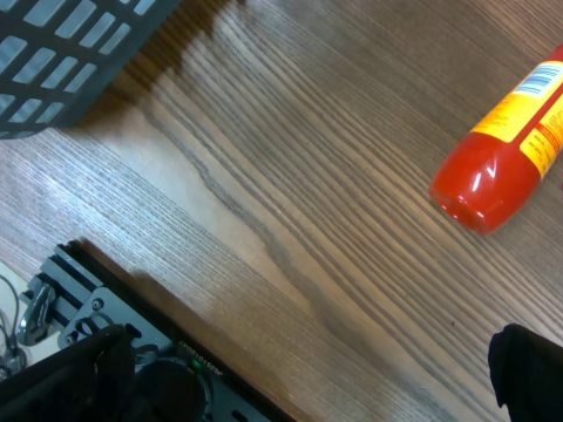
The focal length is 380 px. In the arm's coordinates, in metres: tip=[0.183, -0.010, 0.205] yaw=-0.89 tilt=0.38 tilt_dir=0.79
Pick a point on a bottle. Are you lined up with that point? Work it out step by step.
Bottle: pixel (493, 171)
Going straight down, the gripper lands at: (327, 231)
Offset right in the picture ≈ 0.109 m
Offset up in the picture ≈ 0.049 m
Picture right, in the arm's axes = (cos(yaw), sin(yaw)) = (cos(-0.89), sin(-0.89)) = (0.629, -0.777)
Picture up, in the arm's axes = (-sin(yaw), cos(yaw)) = (0.777, 0.629)
Move = offset right × picture right + offset up × picture up = 0.109 × (0.629, -0.777) + 0.049 × (0.777, 0.629) = (0.107, -0.054) m
New position = tip + move = (0.183, -0.010) + (0.107, -0.054) = (0.290, -0.064) m
Distance to move = √(0.107² + (-0.054)²) = 0.120 m
Lined up (within 0.02 m)? 0.120 ≥ 0.02, so no
